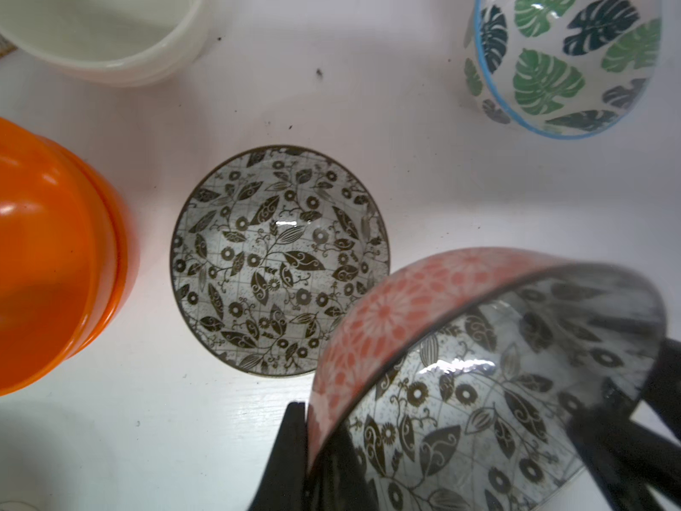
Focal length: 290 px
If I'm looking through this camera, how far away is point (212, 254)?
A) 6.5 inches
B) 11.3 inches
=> A)
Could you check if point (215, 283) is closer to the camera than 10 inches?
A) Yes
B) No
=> A)
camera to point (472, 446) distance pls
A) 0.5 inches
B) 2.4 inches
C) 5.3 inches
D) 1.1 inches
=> C)
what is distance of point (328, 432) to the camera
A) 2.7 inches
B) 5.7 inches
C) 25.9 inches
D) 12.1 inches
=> A)
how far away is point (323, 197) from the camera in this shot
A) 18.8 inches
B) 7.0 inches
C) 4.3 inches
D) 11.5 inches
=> B)
